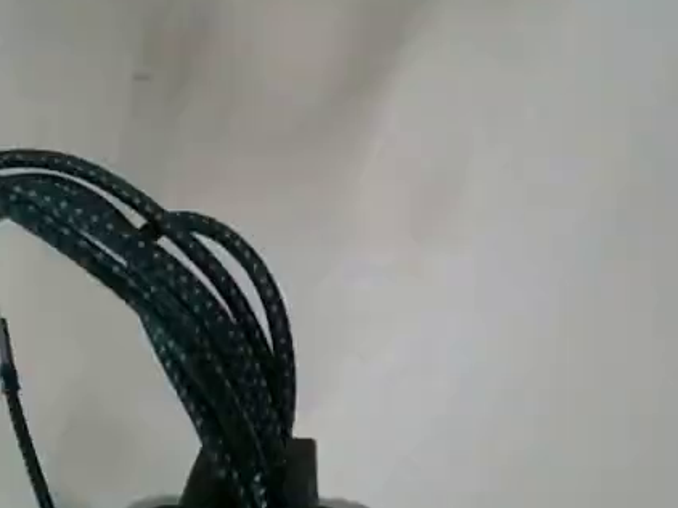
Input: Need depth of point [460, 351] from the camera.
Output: about 15.4 inches
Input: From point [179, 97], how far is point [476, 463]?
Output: about 11.9 inches
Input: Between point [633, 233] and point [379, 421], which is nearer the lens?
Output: point [633, 233]
